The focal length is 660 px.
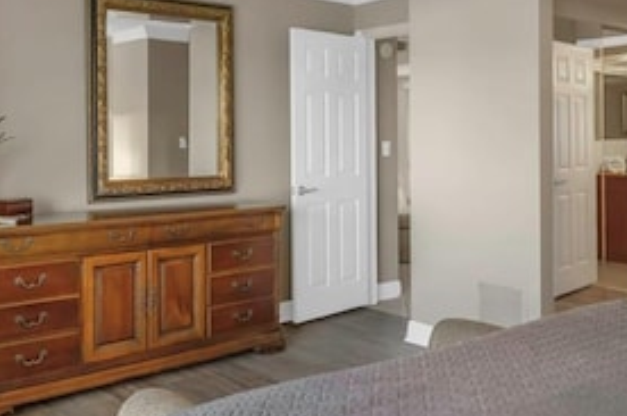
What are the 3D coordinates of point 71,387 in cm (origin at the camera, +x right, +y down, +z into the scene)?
(-117, 85, 340)

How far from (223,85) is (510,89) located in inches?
71.4

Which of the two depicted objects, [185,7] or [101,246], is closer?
[101,246]

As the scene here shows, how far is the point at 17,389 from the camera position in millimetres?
3247

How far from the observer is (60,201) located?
147 inches

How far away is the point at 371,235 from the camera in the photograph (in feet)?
16.5

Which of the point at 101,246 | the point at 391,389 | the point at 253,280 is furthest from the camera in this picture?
the point at 253,280

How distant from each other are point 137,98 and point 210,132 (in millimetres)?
537

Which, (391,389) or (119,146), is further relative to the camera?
(119,146)

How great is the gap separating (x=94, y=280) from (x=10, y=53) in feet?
4.22

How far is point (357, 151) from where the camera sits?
15.9 feet

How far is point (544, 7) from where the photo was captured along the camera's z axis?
3434mm

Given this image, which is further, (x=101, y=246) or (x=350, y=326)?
(x=350, y=326)

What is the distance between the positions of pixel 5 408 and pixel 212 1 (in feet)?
8.40

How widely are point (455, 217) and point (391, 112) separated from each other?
151 cm

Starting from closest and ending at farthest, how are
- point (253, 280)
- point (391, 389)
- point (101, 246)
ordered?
point (391, 389), point (101, 246), point (253, 280)

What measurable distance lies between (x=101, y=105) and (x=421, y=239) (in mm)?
2091

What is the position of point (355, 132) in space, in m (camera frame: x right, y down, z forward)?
(0.31, -0.56, 4.81)

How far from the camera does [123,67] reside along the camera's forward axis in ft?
12.7

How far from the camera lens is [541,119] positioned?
11.5ft

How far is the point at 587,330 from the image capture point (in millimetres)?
1820

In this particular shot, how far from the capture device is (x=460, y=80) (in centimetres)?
386

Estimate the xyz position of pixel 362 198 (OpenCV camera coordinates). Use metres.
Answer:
(0.36, -0.09, 4.93)
